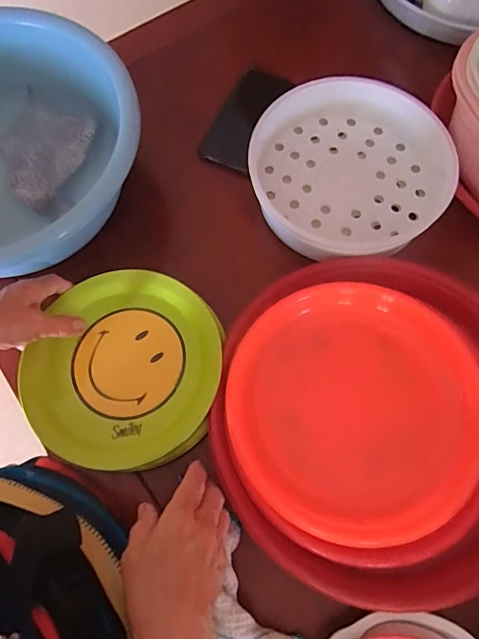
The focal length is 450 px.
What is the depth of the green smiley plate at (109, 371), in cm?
45.0
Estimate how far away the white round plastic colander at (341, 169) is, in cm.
50.9
